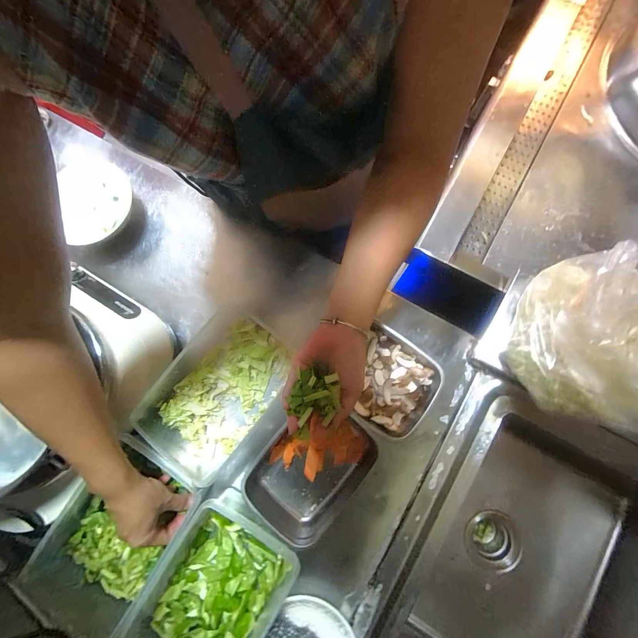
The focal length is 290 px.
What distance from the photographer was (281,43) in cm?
19.1

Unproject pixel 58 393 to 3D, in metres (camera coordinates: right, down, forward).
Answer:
(-0.246, 0.071, 0.278)

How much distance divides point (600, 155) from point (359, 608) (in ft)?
2.851

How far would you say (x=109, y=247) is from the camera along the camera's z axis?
0.525 meters

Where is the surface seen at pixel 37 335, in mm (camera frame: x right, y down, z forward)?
(-242, 14, 253)

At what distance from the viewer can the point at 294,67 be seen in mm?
206

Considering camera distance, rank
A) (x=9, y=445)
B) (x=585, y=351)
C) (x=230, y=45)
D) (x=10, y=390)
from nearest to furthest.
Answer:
(x=230, y=45) → (x=10, y=390) → (x=585, y=351) → (x=9, y=445)

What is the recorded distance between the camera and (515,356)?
0.417 m

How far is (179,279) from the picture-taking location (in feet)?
1.698

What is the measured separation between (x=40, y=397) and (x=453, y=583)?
31.23 inches

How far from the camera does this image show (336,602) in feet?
1.342

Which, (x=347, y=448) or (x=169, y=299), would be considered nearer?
(x=347, y=448)

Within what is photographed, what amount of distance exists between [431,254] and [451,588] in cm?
67.9

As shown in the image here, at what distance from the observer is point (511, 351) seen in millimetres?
422

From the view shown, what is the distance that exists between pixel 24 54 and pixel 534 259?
0.652 metres

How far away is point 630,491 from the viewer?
603mm

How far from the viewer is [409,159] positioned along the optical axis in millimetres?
284

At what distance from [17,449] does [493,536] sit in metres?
0.883

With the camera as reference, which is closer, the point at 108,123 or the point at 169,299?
the point at 108,123

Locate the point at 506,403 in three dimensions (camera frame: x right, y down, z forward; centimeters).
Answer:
(29.2, 13.2, 45.7)

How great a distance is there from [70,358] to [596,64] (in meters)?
0.990

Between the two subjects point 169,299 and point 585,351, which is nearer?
point 585,351

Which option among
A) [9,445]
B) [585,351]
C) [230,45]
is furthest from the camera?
[9,445]
